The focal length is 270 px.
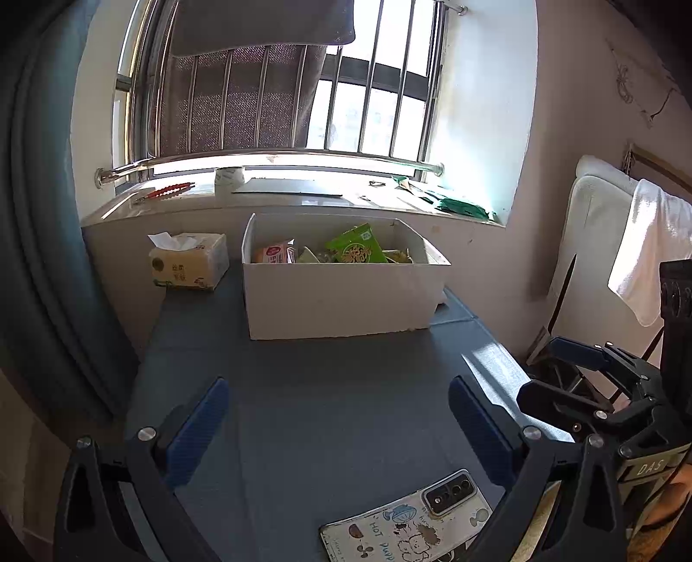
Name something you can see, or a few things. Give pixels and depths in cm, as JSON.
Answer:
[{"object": "pink packet", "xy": [273, 253], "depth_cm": 43.1}, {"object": "tissue pack", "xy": [190, 262], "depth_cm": 40.2}, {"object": "grey bench", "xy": [325, 398], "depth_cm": 29.5}, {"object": "green snack packet", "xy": [357, 247], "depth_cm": 41.4}]

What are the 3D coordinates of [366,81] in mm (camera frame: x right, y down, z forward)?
(92, -792, 722)

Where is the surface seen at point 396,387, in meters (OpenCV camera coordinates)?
(0.071, 0.111, 0.320)

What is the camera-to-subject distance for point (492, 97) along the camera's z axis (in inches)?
23.54

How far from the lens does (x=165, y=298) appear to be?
405 mm

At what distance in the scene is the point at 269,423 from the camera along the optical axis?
25.7cm

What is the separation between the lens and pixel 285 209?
1.715 ft

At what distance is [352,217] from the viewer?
49.8 cm

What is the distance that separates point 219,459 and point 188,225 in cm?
45.7

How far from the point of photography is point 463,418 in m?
0.09

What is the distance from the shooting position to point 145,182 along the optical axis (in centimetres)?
76.1

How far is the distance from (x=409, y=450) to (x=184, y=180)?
39.77 inches

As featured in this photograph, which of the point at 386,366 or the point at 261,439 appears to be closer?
the point at 261,439

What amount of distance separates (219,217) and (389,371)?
437mm

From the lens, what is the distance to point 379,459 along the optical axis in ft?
0.78

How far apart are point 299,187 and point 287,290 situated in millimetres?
453

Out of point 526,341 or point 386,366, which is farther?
point 526,341
